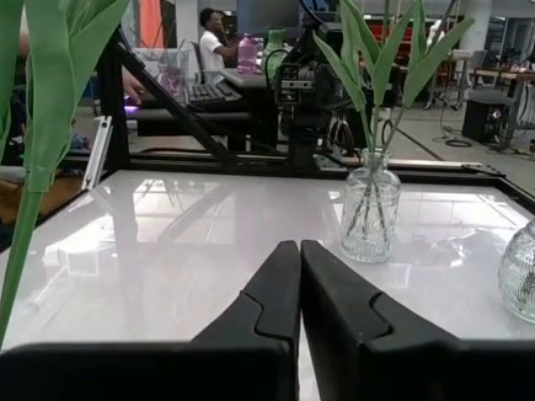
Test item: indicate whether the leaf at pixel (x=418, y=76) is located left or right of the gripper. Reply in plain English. From the hand's current position, the leaf at pixel (x=418, y=76) is to the right.
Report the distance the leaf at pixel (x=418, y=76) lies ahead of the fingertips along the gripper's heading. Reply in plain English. The forward distance from the fingertips along the gripper's axis to the leaf at pixel (x=418, y=76) is 32.0 centimeters.
